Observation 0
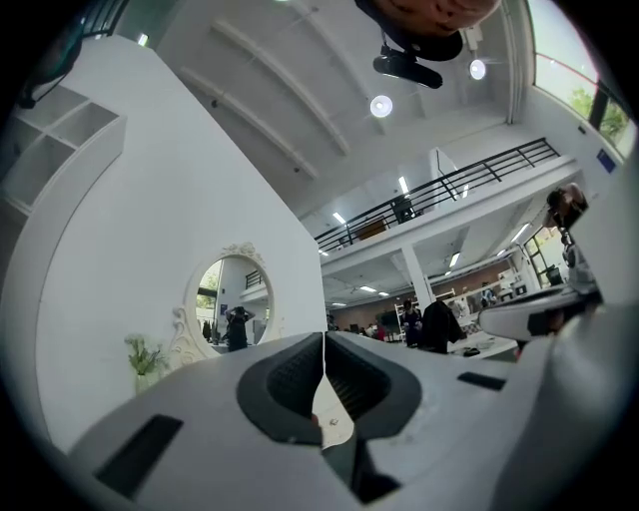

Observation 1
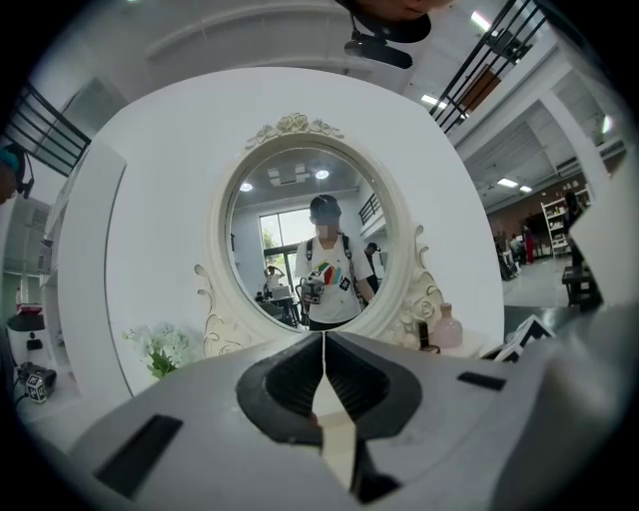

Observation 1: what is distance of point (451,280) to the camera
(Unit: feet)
1.3
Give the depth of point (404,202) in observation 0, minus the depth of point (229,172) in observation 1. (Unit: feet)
9.3
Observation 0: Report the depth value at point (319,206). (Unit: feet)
17.1
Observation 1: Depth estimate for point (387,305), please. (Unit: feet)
1.1
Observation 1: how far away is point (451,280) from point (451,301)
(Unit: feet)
0.2
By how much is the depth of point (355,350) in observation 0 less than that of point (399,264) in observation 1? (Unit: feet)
0.9
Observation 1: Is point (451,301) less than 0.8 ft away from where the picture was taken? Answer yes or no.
No.
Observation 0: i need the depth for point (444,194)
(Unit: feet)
9.4
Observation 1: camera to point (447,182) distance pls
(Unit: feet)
1.6
